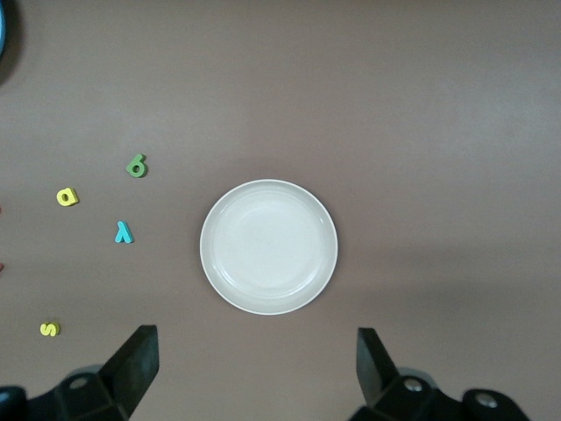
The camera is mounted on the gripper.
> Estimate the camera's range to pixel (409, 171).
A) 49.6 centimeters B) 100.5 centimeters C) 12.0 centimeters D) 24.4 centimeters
A
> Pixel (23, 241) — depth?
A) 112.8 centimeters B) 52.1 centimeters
B
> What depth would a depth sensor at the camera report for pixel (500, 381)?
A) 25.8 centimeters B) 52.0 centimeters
B
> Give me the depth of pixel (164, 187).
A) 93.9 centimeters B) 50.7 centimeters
B
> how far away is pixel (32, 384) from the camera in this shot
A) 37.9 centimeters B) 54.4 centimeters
B
